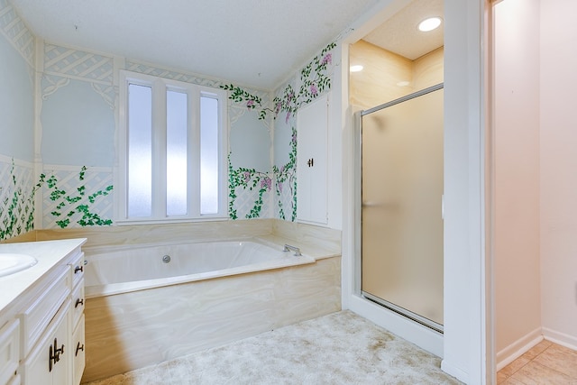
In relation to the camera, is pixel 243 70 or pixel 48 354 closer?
pixel 48 354

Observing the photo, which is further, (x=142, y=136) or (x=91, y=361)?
(x=142, y=136)

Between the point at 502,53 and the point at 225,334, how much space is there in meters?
2.36

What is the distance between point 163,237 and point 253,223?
39.3 inches

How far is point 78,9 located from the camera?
1.95 metres

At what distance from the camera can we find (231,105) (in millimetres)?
3174

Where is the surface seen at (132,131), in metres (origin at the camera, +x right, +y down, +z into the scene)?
(-1.56, -0.61, 2.71)

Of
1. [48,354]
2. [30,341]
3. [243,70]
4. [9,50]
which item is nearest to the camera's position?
[30,341]

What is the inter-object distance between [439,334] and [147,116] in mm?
3101

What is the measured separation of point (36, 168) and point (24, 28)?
1077mm

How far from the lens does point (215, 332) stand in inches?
70.0

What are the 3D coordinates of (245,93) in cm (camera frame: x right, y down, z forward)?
(-51, -119, 327)

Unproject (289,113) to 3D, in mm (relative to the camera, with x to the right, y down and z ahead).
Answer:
(15, -904, 3104)

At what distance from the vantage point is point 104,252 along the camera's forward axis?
2404 millimetres

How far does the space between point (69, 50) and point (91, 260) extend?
6.13ft

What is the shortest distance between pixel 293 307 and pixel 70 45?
2.95 meters

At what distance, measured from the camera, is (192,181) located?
117 inches

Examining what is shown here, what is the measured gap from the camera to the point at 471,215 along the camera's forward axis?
1368 millimetres

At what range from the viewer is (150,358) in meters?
1.59

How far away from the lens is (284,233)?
318 cm

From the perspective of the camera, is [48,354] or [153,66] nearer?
[48,354]

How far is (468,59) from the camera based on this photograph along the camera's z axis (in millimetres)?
1395

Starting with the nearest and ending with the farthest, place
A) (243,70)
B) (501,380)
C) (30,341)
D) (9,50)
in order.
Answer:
(30,341), (501,380), (9,50), (243,70)
